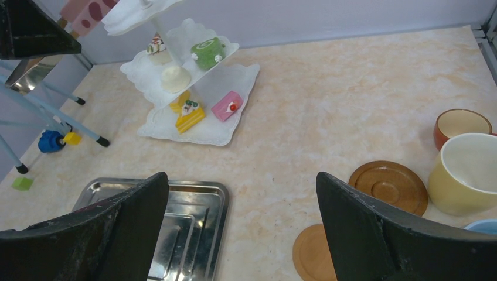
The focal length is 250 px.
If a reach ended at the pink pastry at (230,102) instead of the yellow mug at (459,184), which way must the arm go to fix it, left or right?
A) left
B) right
B
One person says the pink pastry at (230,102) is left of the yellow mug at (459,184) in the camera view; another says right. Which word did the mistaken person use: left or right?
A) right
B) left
A
